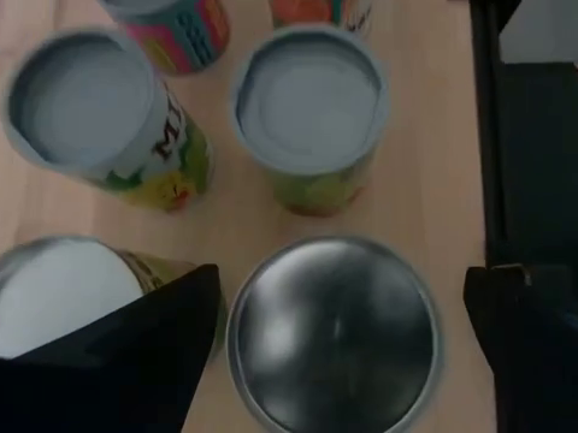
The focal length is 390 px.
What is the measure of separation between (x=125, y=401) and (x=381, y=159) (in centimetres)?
23.5

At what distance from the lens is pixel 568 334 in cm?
6.7

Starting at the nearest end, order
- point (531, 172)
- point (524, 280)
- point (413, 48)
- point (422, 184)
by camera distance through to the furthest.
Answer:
point (524, 280) → point (422, 184) → point (413, 48) → point (531, 172)

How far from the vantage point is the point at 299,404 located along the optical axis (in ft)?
0.389

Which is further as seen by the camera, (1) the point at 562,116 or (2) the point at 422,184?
(1) the point at 562,116

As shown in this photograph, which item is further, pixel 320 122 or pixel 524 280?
pixel 524 280

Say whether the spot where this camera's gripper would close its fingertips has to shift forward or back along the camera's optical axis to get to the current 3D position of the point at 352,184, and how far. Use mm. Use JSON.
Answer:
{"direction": "forward", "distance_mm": 73}

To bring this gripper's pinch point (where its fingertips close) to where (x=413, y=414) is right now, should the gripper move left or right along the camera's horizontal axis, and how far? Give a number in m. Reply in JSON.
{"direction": "right", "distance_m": 0.021}

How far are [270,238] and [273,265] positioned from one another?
0.109 metres

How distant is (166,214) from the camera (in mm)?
242

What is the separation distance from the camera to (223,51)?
0.854 ft

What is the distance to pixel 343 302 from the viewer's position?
0.407ft

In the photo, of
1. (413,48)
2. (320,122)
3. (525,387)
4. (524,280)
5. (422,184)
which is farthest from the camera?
(413,48)

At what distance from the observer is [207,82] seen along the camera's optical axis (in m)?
0.260

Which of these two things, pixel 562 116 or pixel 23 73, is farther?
pixel 562 116

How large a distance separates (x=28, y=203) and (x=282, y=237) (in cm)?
20.2

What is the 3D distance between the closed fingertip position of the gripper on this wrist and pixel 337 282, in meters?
0.017

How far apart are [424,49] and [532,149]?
3.204ft

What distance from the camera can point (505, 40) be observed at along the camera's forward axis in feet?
3.807

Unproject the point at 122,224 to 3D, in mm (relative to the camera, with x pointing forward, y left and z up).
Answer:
(289, 120, -6)

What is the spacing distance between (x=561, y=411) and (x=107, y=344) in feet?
0.269

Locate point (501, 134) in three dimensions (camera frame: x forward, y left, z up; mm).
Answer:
(269, -152, 59)

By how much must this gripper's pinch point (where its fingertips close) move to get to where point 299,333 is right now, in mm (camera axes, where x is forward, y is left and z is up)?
(15, 14, -17)

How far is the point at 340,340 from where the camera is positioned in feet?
0.399

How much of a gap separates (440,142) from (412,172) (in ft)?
0.101

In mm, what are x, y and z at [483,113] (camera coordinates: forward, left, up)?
(274, -141, 75)

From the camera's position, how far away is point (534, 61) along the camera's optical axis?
113.4 centimetres
